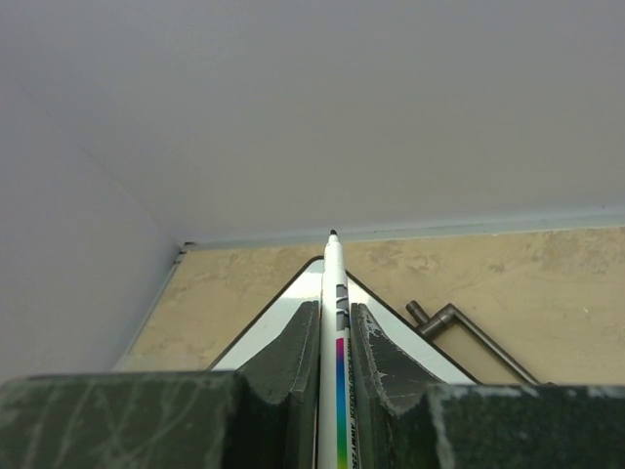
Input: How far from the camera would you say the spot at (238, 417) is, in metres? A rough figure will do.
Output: ~0.04 metres
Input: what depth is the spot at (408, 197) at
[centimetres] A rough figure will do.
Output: ~73 centimetres
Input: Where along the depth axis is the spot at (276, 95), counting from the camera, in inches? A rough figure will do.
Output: ~26 inches
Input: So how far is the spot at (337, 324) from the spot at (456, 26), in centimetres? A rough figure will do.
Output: ~48 centimetres
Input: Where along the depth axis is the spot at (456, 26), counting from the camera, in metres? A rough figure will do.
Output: ~0.49 metres
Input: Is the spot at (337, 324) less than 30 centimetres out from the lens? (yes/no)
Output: yes
